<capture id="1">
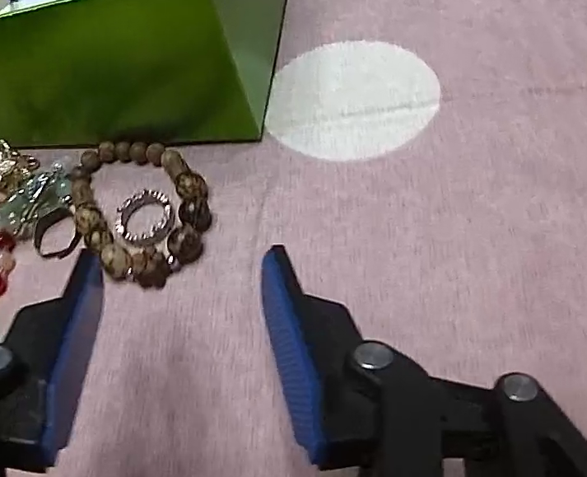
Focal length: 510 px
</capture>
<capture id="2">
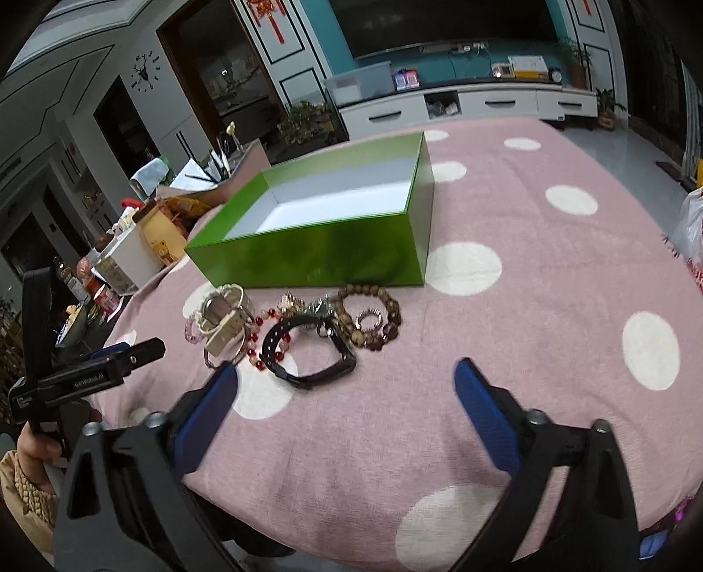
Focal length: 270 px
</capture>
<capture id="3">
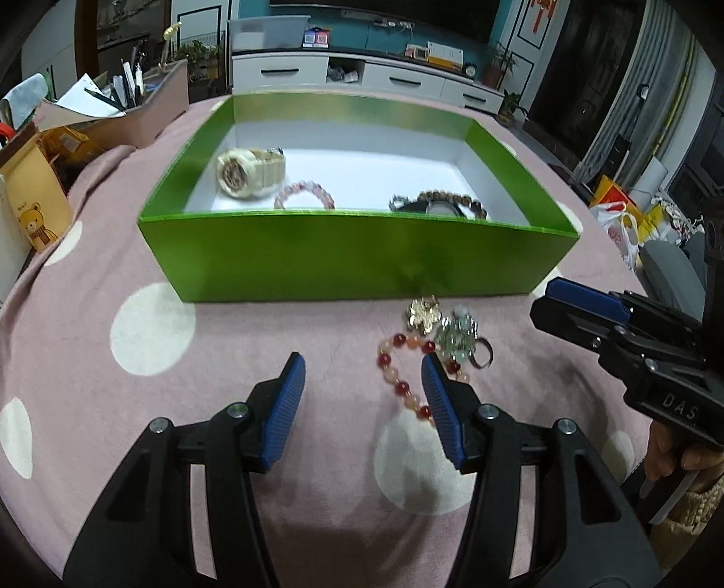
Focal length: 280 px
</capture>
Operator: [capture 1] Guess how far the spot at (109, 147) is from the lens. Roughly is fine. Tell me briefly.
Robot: Maybe 20 centimeters.
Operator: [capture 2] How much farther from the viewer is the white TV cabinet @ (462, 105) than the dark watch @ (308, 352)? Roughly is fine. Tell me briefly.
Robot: About 120 centimeters.
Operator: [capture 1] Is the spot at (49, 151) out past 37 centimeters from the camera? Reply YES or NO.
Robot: NO.
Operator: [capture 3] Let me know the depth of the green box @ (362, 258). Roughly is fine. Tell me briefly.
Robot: Approximately 14 centimeters.
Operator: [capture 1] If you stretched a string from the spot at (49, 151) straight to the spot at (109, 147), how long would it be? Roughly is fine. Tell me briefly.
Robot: About 4 centimeters, straight-line.
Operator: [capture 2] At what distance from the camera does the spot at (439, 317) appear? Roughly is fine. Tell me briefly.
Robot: About 20 centimeters from the camera.
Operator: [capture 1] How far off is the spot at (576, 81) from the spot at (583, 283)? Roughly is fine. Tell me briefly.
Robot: Just about 9 centimeters.
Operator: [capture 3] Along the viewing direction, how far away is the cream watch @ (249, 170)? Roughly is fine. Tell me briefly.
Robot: Around 19 centimeters.
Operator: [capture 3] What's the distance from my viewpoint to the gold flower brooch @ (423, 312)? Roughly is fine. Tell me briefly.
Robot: I'd say 17 centimeters.
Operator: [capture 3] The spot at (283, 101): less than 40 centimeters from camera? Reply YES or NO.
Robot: YES.
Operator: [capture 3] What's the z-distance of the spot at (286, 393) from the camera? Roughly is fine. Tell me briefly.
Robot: I'd estimate 9 centimeters.
